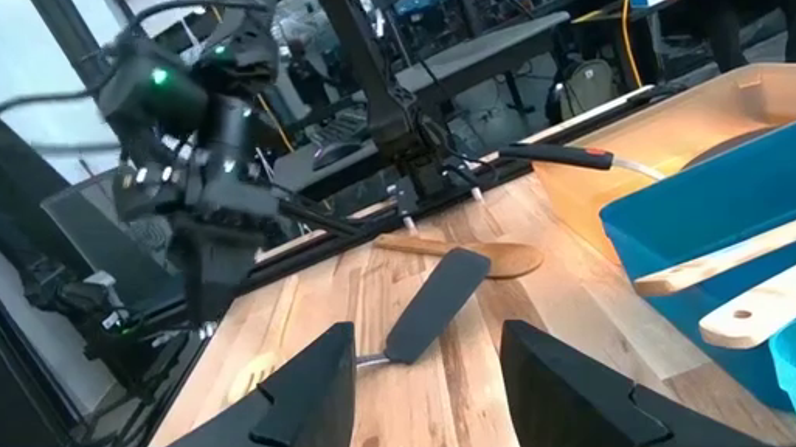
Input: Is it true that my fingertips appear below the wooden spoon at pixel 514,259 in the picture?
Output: Yes.
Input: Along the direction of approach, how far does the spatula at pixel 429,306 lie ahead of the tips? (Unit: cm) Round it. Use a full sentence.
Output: Along where the gripper points, the separation between its tips and the spatula at pixel 429,306 is 32 cm.
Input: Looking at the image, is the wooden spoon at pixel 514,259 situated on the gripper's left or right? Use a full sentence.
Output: The wooden spoon at pixel 514,259 is positioned to the gripper's right.
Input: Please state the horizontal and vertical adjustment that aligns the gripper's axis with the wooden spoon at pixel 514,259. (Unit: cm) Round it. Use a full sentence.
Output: The gripper should go 12 cm to the right and 14 cm down.
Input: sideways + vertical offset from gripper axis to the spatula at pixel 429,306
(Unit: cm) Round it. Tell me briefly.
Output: It's 2 cm to the right and 15 cm down.
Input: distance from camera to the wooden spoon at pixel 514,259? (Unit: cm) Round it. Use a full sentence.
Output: Looking through the camera, the wooden spoon at pixel 514,259 is about 52 cm away.
